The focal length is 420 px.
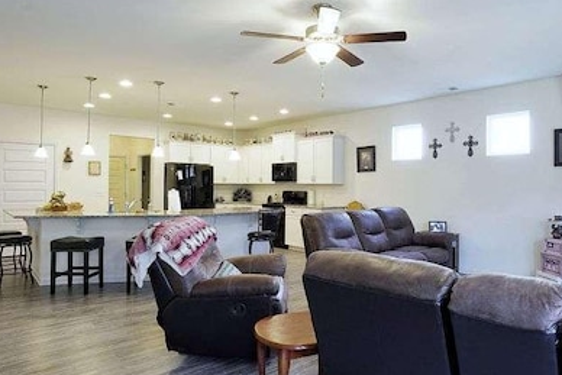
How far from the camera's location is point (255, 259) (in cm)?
381

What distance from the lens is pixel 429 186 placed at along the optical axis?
6409 millimetres

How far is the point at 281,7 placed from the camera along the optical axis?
3.19 metres

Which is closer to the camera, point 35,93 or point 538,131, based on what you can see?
point 538,131

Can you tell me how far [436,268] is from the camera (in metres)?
1.61

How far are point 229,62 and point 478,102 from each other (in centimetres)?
355

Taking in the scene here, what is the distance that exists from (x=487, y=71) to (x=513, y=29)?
138 centimetres

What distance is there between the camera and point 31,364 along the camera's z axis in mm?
3162

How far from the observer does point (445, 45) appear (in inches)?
154

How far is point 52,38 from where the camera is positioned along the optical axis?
4.01 metres

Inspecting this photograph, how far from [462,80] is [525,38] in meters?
1.56

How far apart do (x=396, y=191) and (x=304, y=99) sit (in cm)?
217

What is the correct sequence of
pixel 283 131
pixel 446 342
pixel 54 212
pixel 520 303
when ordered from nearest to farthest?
pixel 520 303 → pixel 446 342 → pixel 54 212 → pixel 283 131

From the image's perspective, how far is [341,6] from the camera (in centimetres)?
313

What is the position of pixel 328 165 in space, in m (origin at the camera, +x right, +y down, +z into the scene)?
(0.91, -0.41, 7.78)

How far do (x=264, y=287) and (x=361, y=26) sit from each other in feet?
7.59

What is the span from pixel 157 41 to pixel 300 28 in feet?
4.57

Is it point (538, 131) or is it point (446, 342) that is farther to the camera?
point (538, 131)

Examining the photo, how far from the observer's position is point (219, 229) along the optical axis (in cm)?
614

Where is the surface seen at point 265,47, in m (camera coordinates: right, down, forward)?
(-0.14, -1.39, 4.12)

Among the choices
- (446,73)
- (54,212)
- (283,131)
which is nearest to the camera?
(446,73)

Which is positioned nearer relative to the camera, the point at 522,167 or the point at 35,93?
the point at 522,167

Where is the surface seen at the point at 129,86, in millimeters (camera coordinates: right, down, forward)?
(-2044, -1396, 5917)
